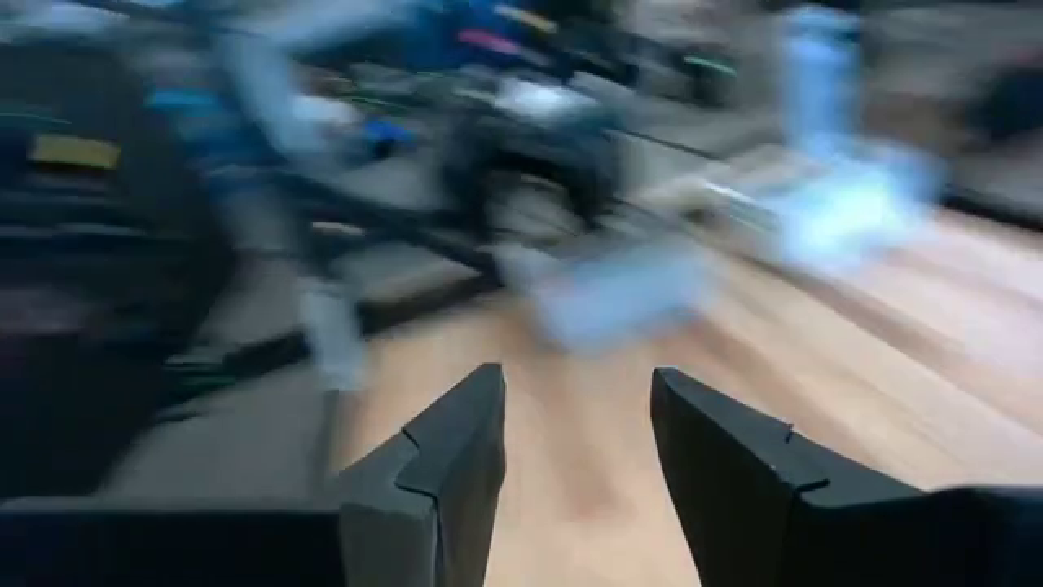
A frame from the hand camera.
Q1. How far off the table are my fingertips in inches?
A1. 9.7 inches

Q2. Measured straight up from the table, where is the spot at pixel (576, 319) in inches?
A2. 1.6 inches

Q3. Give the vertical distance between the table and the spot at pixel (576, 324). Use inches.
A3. 1.4 inches

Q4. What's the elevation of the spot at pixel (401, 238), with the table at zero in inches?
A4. 5.1 inches

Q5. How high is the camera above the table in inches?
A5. 12.3 inches

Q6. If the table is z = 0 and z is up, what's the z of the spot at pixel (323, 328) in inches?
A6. 2.6 inches

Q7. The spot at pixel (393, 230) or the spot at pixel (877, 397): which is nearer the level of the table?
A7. The spot at pixel (877, 397)

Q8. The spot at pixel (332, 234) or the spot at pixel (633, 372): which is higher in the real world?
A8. The spot at pixel (332, 234)

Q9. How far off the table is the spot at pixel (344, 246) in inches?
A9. 5.5 inches

